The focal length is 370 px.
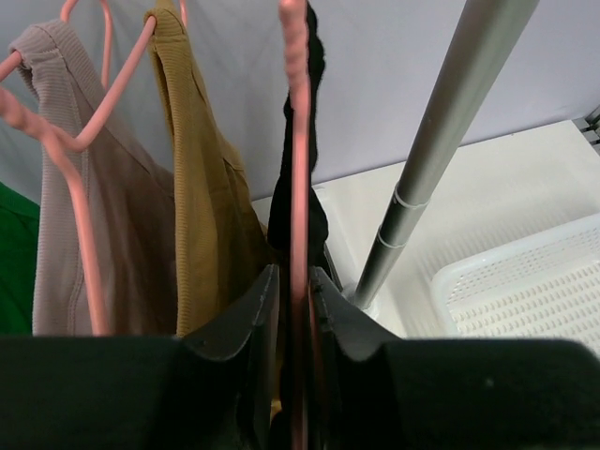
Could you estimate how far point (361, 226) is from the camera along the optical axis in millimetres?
557

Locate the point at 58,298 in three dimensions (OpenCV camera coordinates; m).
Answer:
(-0.120, 0.035, 0.178)

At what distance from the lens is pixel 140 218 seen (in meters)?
0.27

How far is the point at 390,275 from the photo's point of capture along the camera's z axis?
0.52 meters

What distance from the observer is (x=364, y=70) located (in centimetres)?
40.8

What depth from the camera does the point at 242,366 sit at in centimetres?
6.5

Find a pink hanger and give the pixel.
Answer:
[299,158]

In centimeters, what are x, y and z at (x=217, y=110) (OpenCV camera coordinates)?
(-9.0, -12.8, 39.5)

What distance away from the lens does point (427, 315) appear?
499 mm

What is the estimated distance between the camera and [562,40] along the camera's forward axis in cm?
46.3

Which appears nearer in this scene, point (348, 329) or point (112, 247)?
point (348, 329)

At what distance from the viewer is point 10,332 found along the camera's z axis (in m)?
0.23

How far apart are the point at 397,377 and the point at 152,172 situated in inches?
11.39

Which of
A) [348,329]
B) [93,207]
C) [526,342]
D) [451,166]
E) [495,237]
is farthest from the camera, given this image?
[451,166]

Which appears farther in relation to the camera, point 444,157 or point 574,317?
point 574,317

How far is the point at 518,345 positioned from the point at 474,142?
0.68 meters

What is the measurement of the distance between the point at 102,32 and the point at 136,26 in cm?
2.7

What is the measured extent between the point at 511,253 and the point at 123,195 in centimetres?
41.5
